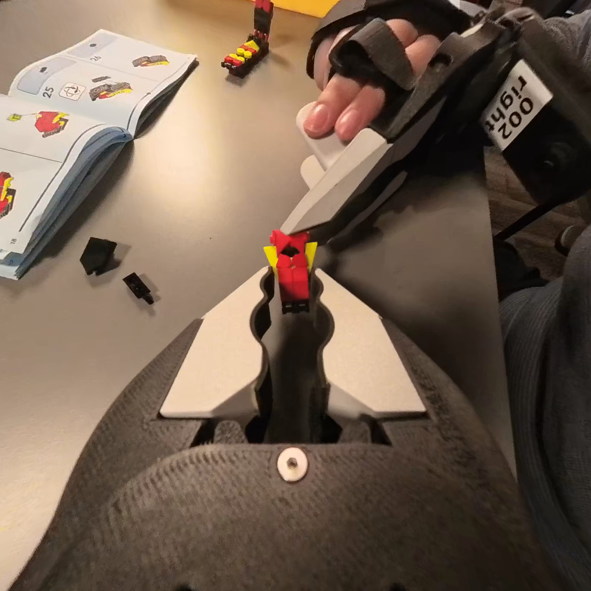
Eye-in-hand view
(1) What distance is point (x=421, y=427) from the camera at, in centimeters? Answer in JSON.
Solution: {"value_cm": 6.1}
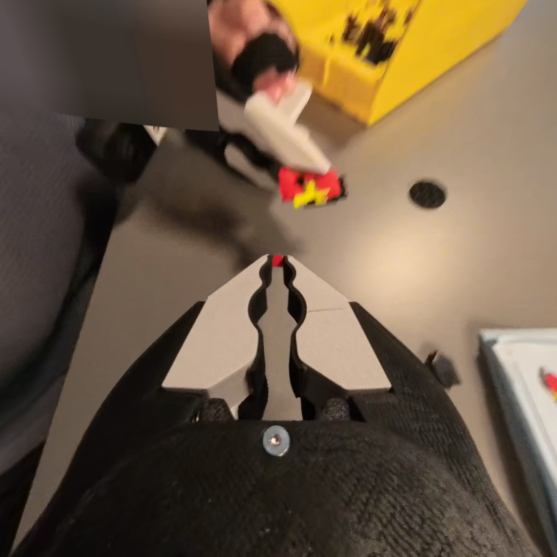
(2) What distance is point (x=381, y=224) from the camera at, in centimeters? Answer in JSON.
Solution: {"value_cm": 21.2}
